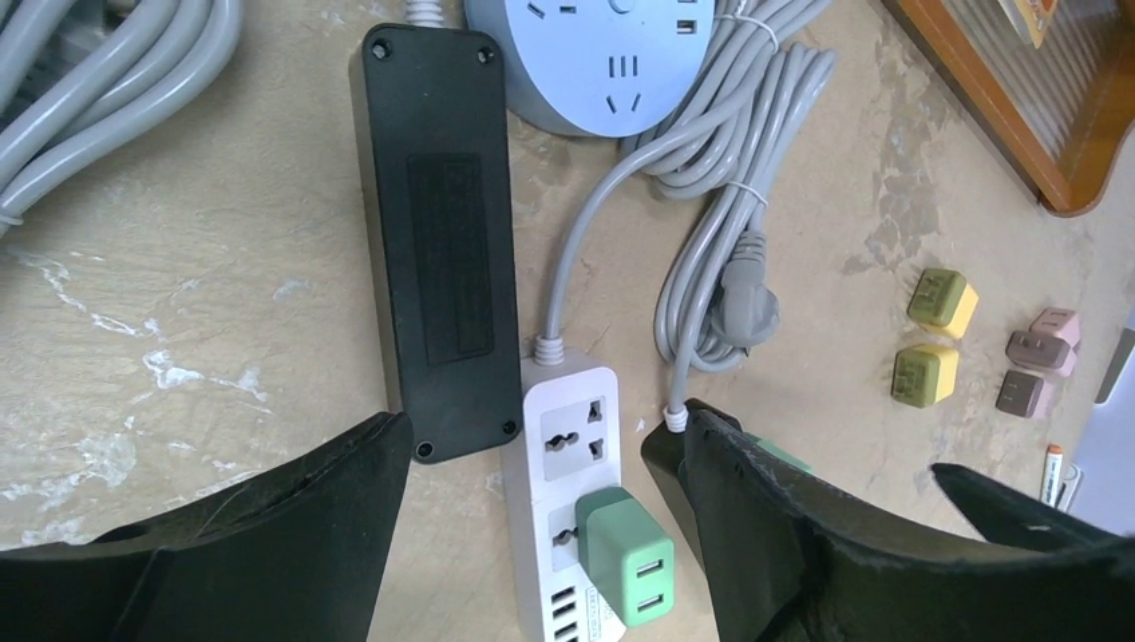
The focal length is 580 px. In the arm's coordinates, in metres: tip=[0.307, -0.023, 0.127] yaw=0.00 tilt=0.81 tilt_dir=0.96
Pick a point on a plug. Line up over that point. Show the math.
Plug: pixel (624, 541)
Going straight down, the gripper lands at: (441, 356)
Error right in the image ≈ 0.063 m
Error up in the image ≈ -0.079 m
Image right, in the arm's axes = (cos(yaw), sin(yaw)) = (cos(0.00), sin(0.00)) = (1.000, 0.000)
Image up, in the arm's axes = (-sin(yaw), cos(yaw)) = (0.000, 1.000)
Move = error right × image right + error up × image up = 0.063 × (1.000, 0.000) + (-0.079) × (0.000, 1.000) = (0.063, -0.079) m
Target = tip + move = (0.307, -0.023) + (0.063, -0.079) = (0.370, -0.102) m
Length of the move = √(0.063² + (-0.079)²) = 0.101 m
Already lined up (within 0.02 m)? 0.101 ≥ 0.02, so no
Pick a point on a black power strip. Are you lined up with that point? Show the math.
Black power strip: pixel (427, 72)
Going straight down, the gripper lands at: (441, 356)
Error right in the image ≈ -0.002 m
Error up in the image ≈ 0.100 m
Image right, in the arm's axes = (cos(yaw), sin(yaw)) = (cos(0.00), sin(0.00)) = (1.000, 0.000)
Image up, in the arm's axes = (-sin(yaw), cos(yaw)) = (0.000, 1.000)
Move = error right × image right + error up × image up = -0.002 × (1.000, 0.000) + 0.100 × (0.000, 1.000) = (-0.002, 0.100) m
Target = tip + move = (0.307, -0.023) + (-0.002, 0.100) = (0.305, 0.077) m
Length of the move = √((-0.002)² + 0.100²) = 0.100 m
Lined up (within 0.02 m)? 0.100 ≥ 0.02, so no
